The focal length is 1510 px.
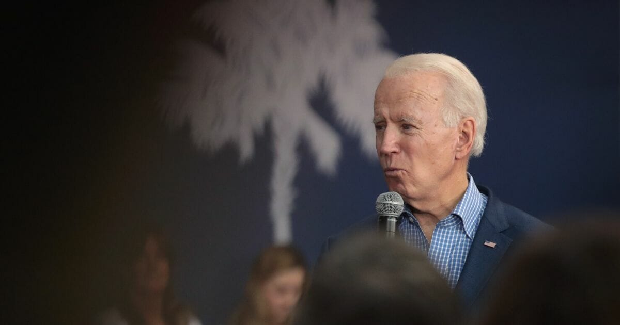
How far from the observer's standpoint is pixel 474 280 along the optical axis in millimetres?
4711

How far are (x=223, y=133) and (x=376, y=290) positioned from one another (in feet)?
21.5

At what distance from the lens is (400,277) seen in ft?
5.38

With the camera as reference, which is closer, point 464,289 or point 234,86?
point 464,289

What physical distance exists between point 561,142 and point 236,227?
5.76 feet

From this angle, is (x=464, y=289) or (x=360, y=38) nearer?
(x=464, y=289)

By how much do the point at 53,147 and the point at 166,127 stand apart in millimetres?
627

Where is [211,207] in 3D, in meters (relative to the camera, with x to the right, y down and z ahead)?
(-0.52, 0.24, 7.98)

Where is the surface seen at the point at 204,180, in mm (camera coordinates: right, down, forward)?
(-560, 97, 8008)

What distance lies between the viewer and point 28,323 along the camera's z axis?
7.38m

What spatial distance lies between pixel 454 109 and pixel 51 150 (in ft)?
9.84

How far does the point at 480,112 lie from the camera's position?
217 inches

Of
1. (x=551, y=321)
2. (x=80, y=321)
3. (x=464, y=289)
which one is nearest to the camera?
(x=551, y=321)

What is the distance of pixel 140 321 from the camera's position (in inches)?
300

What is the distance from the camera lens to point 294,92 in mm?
8187

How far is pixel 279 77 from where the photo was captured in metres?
8.19

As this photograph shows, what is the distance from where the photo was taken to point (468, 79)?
17.7 ft

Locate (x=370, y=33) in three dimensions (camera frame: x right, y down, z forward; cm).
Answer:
(33, -70, 824)

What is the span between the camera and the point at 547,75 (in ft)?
25.8

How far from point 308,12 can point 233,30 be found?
43 centimetres

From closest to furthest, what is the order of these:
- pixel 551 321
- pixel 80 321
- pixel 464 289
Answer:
1. pixel 551 321
2. pixel 464 289
3. pixel 80 321

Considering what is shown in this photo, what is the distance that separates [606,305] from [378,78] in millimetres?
6796

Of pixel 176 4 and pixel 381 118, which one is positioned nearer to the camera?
pixel 381 118
